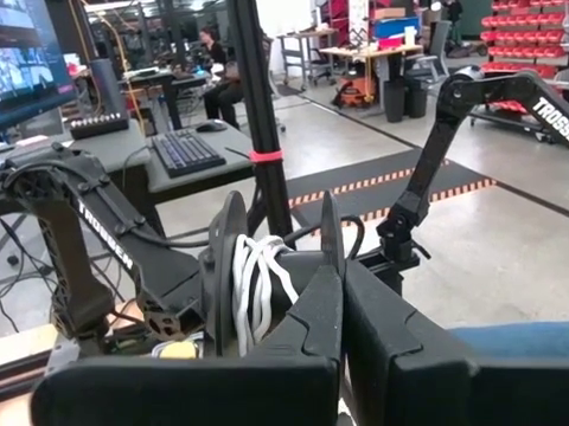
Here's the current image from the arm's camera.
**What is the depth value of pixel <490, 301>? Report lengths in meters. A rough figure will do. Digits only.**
1.70

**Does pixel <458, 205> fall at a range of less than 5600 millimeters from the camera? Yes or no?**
yes

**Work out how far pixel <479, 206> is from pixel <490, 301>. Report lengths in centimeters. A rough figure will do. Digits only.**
96

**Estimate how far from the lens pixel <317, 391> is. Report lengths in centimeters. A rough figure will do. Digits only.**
3

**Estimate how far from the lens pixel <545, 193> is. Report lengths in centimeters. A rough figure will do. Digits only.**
250

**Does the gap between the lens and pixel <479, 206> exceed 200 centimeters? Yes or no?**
yes

